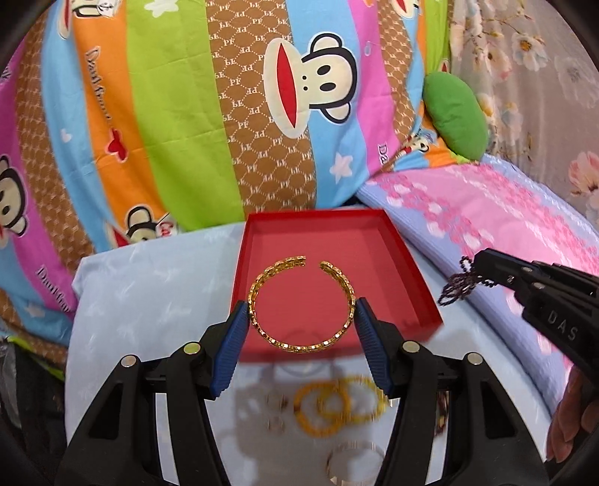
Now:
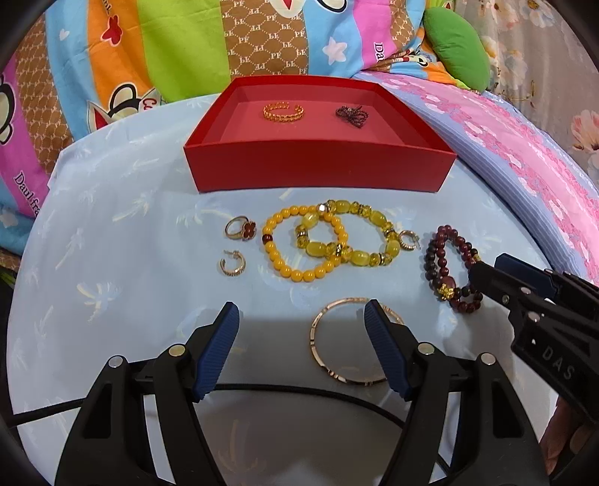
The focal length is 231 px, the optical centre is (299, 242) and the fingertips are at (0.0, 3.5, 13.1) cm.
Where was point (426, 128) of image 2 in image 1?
[426, 289]
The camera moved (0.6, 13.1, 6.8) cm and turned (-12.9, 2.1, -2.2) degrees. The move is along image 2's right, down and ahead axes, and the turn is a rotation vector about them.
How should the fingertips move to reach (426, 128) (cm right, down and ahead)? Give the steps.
In image 1: (426, 289)
Lens distortion: too large to triangulate
Estimated depth ≈ 20.9 cm
Right of the camera ≈ 14.4 cm
Down from the camera ≈ -13.0 cm
From the fingertips = (right, down, depth) - fingertips = (14.4, -13.0, 20.9) - (0.0, 3.5, 13.1) = (14.4, -16.5, 7.8) cm
Between the fingers? no
